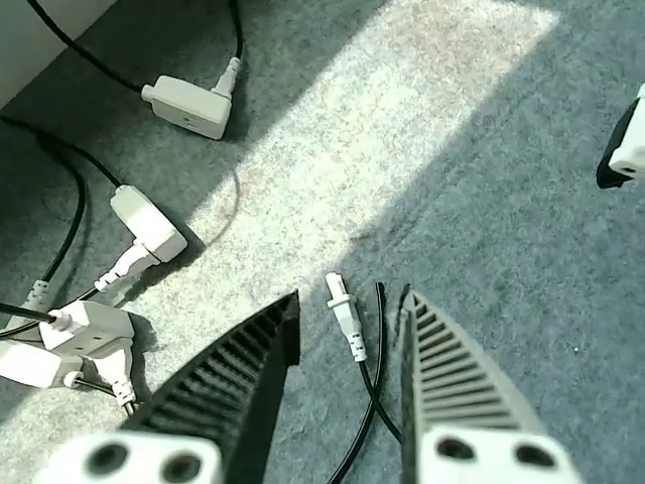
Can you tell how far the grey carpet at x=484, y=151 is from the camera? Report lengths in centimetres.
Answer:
Roughly 29.7 centimetres from the viewpoint.
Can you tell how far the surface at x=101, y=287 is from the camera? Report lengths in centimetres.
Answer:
Roughly 27.9 centimetres from the viewpoint.
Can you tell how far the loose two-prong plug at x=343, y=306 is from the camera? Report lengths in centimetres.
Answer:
Roughly 27.4 centimetres from the viewpoint.
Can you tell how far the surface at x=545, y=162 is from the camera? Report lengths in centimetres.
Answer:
Roughly 29.1 centimetres from the viewpoint.
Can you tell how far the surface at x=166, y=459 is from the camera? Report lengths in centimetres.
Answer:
Roughly 7.3 centimetres from the viewpoint.
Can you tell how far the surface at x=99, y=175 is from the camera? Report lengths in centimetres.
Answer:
Roughly 32.8 centimetres from the viewpoint.
